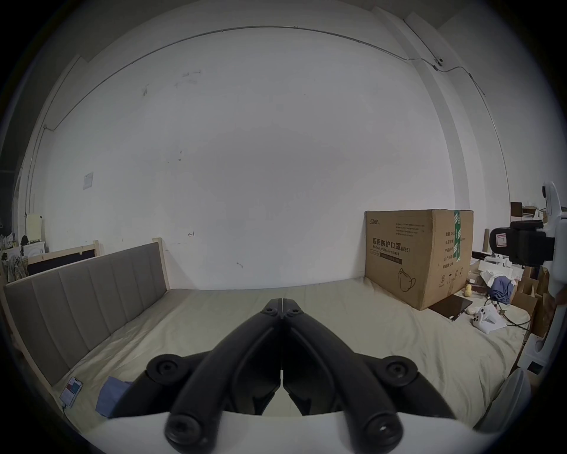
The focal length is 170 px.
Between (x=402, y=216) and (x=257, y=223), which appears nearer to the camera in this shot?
(x=402, y=216)

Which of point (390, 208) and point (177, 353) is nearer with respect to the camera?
point (177, 353)

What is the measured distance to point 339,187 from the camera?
1.12 metres

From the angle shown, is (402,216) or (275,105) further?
(275,105)

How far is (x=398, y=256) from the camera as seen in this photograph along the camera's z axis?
0.80 metres

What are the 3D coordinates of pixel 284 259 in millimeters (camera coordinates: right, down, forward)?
(8, 215, 1119)

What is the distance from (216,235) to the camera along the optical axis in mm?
1068

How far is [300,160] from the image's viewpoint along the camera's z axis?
1.09 metres

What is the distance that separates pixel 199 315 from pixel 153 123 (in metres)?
1.50

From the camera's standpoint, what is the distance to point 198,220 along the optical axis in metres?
1.05

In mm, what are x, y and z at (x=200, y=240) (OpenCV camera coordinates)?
(-567, 85, 1059)

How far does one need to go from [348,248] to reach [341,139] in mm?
809

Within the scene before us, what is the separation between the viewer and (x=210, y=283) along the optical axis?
1.08 m

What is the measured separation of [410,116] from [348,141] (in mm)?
940

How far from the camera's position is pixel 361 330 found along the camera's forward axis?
0.56m

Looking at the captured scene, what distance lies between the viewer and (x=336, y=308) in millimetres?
769

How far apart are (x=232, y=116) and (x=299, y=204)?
0.82 metres

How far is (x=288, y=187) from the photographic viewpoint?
1093 mm

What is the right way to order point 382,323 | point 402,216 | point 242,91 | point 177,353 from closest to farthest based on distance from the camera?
point 177,353 → point 382,323 → point 402,216 → point 242,91

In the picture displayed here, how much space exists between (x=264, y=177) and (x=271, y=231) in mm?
359

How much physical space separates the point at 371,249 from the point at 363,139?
0.85 m

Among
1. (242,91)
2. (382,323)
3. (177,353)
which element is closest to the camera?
(177,353)

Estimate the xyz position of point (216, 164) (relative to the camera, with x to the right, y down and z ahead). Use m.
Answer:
(-0.459, -0.434, 1.036)
